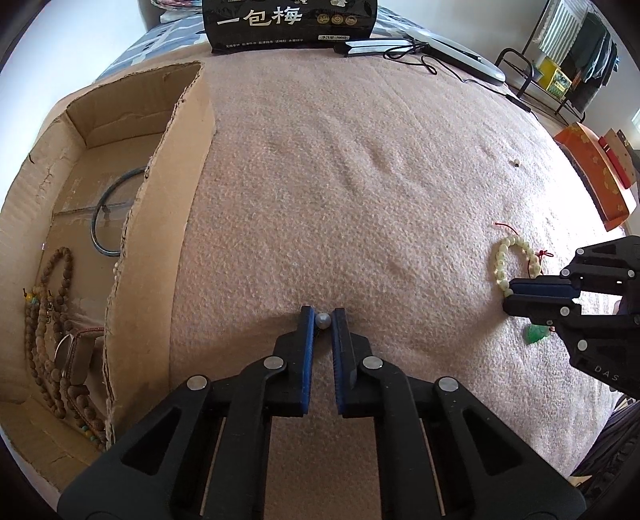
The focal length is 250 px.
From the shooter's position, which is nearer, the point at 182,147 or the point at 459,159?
the point at 182,147

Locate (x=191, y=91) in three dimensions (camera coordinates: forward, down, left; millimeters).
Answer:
(97, -85, 69)

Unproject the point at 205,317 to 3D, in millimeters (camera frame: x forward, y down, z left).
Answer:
(114, 33, 59)

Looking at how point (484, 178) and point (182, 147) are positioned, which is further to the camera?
point (484, 178)

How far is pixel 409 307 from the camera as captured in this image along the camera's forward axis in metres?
0.127

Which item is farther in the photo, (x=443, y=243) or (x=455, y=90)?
(x=455, y=90)

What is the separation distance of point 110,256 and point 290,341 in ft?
0.405

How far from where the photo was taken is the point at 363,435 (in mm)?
98

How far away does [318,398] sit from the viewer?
10.4cm

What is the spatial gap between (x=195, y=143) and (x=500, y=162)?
278mm

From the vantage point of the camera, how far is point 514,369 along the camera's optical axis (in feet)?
0.376

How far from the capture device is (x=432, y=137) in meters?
0.194

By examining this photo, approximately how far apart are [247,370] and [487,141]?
0.298 m

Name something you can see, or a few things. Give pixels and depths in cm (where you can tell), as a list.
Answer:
- small grey-white pearl bead (323, 320): 11.5 cm
- bracelet (501, 260)
- pink blanket (360, 180): 15.9 cm
- watch (74, 355)
- dark bangle (107, 216)
- cardboard box (159, 192): 8.7 cm

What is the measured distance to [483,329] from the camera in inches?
4.90

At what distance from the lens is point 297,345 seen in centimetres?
9.0

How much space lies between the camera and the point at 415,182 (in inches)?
6.55

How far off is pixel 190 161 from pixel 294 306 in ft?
0.332
